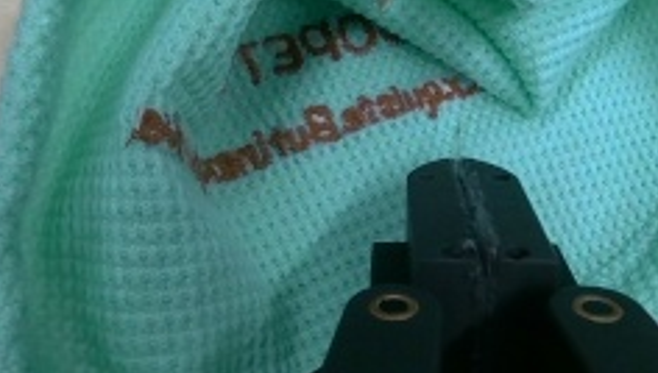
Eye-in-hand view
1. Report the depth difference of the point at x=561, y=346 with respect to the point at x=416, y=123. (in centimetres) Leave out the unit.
-3.5
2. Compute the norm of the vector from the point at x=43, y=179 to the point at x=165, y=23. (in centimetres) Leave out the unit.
2.9
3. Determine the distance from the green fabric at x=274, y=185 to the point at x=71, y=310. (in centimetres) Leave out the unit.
3.3
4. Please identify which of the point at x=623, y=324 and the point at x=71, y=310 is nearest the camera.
point at x=623, y=324
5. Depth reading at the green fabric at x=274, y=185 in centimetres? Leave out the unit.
9.5
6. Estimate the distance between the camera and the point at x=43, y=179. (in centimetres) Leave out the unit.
9.3
